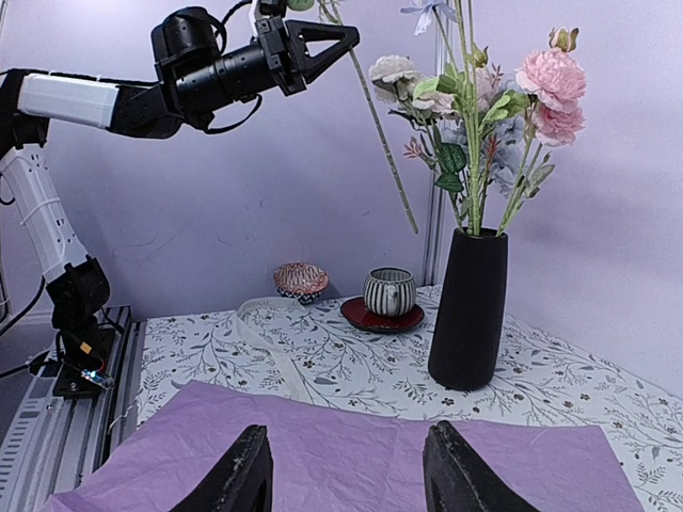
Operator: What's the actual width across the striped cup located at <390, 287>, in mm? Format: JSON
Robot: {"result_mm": 94}
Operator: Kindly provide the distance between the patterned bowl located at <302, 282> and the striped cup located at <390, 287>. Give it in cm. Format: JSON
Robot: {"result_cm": 20.1}
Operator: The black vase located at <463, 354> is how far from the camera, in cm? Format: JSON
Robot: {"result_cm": 44.3}
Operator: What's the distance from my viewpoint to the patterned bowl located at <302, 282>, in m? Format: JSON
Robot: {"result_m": 0.749}
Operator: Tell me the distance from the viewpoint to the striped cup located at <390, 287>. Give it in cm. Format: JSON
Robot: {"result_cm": 63.7}
